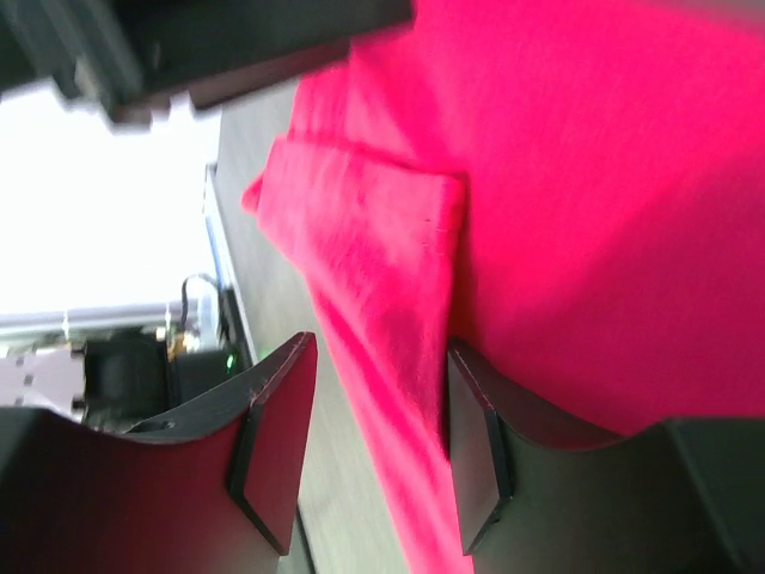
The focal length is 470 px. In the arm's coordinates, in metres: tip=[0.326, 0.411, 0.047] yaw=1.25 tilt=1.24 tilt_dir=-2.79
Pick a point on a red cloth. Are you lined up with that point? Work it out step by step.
Red cloth: at (599, 126)
Spot straight below the gripper: (404, 340)
Gap right in the picture ≈ 0.066 m
Gap up in the picture ≈ 0.054 m
Picture right, in the arm's axes = (cos(yaw), sin(yaw)) = (cos(1.25), sin(1.25)) = (0.315, 0.949)
Picture up, in the arm's axes = (-sin(yaw), cos(yaw)) = (-0.949, 0.315)
Move = gap right × picture right + gap up × picture up = 0.066 × (0.315, 0.949) + 0.054 × (-0.949, 0.315) = (-0.030, 0.080) m
New position = tip + move = (0.326, 0.411) + (-0.030, 0.080) = (0.296, 0.491) m
Distance to move = √((-0.030)² + 0.080²) = 0.085 m
Lined up (within 0.02 m)? 0.085 ≥ 0.02, so no
